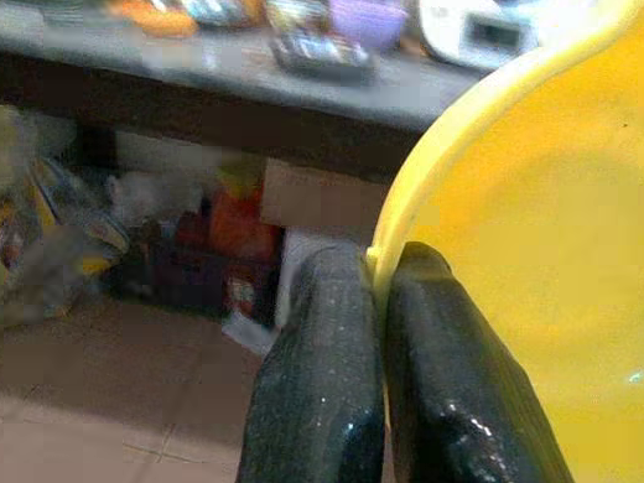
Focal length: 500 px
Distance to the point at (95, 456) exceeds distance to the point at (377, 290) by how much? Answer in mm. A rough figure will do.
~824 millimetres
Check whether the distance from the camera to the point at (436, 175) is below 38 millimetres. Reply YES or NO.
NO
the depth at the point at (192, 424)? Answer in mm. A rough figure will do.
~991 millimetres
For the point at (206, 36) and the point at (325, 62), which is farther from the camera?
The point at (206, 36)
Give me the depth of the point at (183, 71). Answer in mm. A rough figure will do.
~544 millimetres
